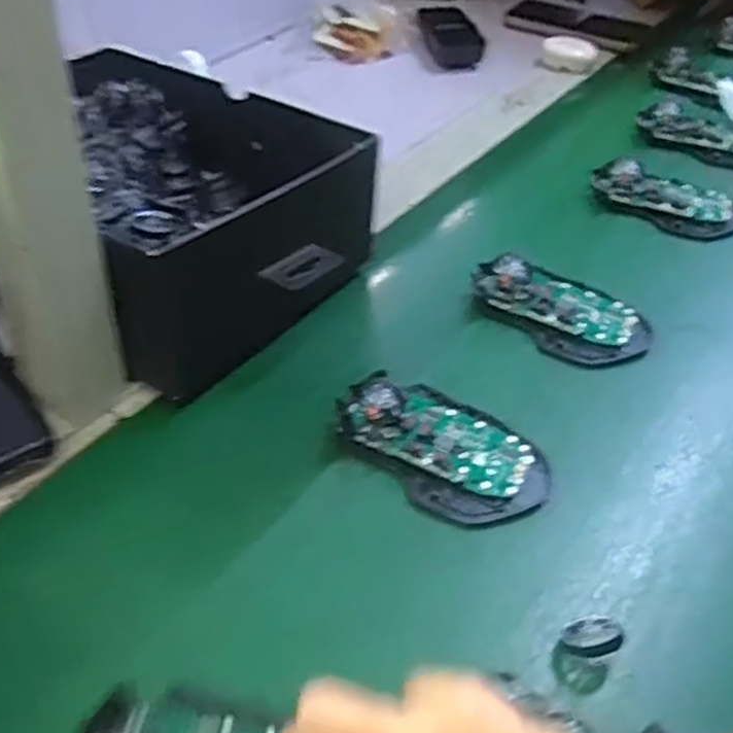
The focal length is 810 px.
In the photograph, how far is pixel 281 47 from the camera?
2.928ft

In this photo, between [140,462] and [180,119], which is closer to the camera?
[140,462]

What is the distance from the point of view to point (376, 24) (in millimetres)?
906

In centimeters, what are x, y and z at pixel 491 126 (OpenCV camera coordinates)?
(11.4, -21.9, 74.7)

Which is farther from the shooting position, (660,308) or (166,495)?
(660,308)

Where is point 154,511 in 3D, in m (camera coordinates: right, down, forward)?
(-0.104, 0.071, 0.400)

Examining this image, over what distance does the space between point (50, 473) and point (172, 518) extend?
2.56 inches

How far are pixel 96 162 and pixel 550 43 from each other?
1.841 ft

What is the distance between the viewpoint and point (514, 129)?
29.49 inches

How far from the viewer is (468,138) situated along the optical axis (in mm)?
729

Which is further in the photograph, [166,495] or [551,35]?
[551,35]

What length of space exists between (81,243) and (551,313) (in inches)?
11.37

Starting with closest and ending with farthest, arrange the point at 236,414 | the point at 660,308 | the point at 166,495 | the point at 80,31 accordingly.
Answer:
the point at 166,495 < the point at 236,414 < the point at 660,308 < the point at 80,31

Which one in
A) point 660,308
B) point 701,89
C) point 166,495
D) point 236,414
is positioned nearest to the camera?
point 166,495

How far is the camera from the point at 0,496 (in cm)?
39.1

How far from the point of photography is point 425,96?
81.1 cm

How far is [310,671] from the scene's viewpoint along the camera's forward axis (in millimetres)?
353

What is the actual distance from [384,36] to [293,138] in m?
0.365

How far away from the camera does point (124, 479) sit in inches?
16.13

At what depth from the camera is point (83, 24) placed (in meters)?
0.710

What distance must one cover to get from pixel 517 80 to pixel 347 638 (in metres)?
0.639

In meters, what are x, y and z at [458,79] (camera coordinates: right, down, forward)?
(0.094, -0.293, 0.839)

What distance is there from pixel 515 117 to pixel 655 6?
0.424 m
